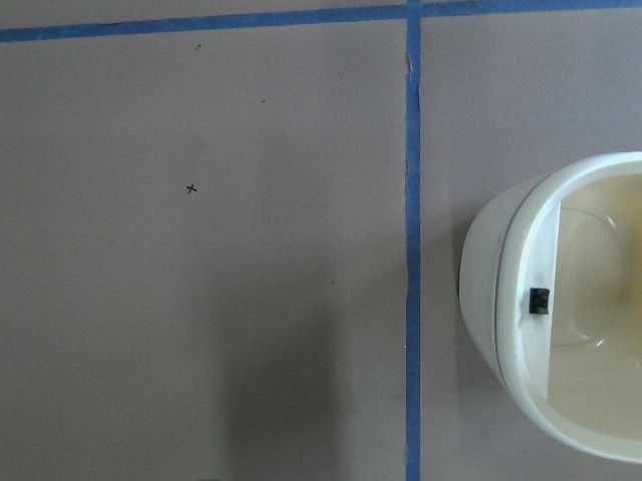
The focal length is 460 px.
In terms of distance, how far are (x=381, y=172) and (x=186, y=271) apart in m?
0.17

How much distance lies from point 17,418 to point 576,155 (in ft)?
1.56

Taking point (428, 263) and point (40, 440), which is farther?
point (40, 440)

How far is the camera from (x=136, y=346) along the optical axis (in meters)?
0.36

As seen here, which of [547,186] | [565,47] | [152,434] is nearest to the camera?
[547,186]

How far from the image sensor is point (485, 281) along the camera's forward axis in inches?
8.90

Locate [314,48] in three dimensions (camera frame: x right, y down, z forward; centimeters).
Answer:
(-0.6, -14.0, 34.1)

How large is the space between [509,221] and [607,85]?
0.606 ft

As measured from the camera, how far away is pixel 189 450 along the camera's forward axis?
1.185 ft

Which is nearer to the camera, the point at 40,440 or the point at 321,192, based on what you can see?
the point at 321,192

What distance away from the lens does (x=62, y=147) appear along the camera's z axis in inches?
14.37

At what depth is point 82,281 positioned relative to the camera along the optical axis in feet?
1.20

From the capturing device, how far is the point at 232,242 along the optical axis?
1.157ft

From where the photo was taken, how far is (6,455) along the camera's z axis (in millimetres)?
378

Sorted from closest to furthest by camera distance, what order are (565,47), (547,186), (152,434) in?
(547,186) → (565,47) → (152,434)

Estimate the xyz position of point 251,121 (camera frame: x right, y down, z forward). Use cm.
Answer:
(-5.3, -8.8, 34.8)

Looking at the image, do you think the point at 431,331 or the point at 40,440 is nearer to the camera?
the point at 431,331

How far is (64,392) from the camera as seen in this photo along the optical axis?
37.1 cm

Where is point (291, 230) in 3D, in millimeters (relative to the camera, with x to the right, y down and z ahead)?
(-23, -6, 348)

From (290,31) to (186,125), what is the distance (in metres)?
0.10

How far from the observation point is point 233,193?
0.35 metres

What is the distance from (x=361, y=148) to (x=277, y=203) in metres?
0.07

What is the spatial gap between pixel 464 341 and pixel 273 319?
0.466 feet
